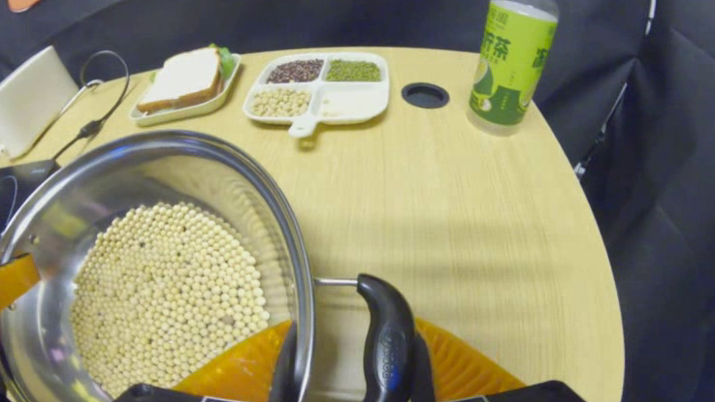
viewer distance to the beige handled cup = not in frame
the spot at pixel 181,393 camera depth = 64 millimetres
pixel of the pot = 108,186
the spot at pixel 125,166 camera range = 195 millimetres
